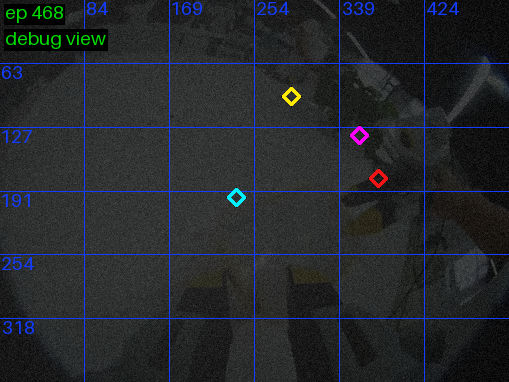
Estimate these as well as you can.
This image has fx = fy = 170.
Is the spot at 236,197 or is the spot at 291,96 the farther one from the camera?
Between the spot at 236,197 and the spot at 291,96, the one lying at greater depth is the spot at 291,96.
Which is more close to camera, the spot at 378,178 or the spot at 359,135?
Of the spot at 378,178 and the spot at 359,135, nearest the camera position is the spot at 378,178.
